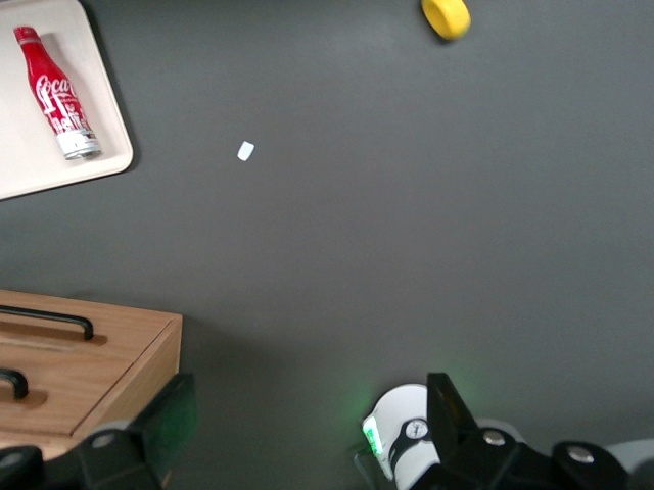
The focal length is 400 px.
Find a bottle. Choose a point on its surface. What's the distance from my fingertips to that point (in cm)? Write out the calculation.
Where the fingertips would meet: pixel (306, 380), depth ≈ 15.5 cm
Bottle: pixel (51, 86), depth ≈ 58.4 cm
Ahead = object depth − fingertip depth = 58.4 − 15.5 = 42.9 cm
Right of the fingertips ≈ -41.0 cm
Down from the fingertips ≈ -29.3 cm
Straight-line distance = √(ahead² + right² + down²) = √(42.9² + (-41.0)² + (-29.3)²) = 66.2 cm
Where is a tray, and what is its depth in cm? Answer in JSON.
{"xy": [35, 165], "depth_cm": 64.0}
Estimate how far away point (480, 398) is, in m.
0.81
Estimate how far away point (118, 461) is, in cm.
8.6
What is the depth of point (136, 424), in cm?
10.8
